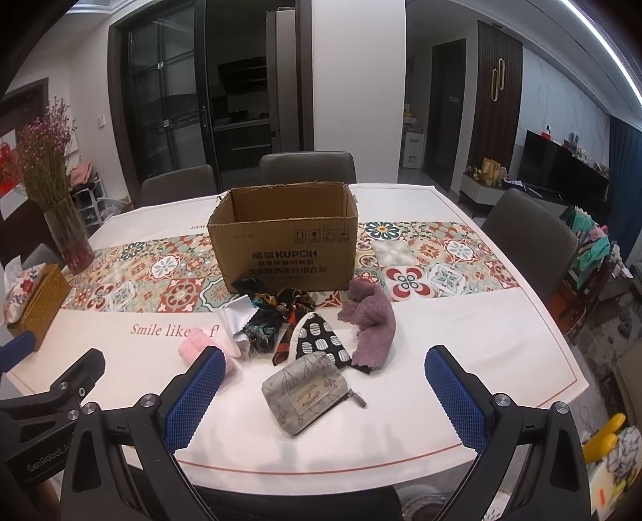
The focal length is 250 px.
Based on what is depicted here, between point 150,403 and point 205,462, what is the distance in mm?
270

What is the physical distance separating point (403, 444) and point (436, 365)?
9.20 inches

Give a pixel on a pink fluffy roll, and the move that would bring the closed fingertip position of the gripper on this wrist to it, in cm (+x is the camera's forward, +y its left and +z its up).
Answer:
[197,344], offset (18.7, 18.6, -6.2)

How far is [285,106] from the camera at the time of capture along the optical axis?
4.771ft

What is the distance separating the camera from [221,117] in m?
3.120

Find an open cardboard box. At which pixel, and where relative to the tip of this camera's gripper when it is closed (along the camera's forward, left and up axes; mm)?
(287,245), offset (250, 59, 85)

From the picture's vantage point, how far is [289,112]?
147.7 cm

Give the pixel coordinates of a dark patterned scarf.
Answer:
(281, 317)

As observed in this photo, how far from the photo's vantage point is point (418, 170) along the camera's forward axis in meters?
3.580

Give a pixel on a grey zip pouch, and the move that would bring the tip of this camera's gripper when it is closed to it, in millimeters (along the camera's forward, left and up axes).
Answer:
(307,393), offset (148, 22, -106)

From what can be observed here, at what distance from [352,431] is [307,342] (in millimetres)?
136

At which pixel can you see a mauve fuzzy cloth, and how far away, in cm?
(371, 321), 35.8 cm

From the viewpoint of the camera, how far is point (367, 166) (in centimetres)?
161.6

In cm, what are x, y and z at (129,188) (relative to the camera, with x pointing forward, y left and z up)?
(151.4, 165.3, 74.9)

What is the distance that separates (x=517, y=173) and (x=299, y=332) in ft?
11.155

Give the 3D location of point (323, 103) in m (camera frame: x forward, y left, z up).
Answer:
(1.303, 0.010, 1.101)

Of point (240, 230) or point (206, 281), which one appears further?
point (206, 281)

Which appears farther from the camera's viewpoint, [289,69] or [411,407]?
[289,69]

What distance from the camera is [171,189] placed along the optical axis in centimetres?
84.7

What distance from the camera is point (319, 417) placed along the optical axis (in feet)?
0.928

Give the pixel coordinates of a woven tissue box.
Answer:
(38,305)

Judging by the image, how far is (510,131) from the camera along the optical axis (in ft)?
6.252
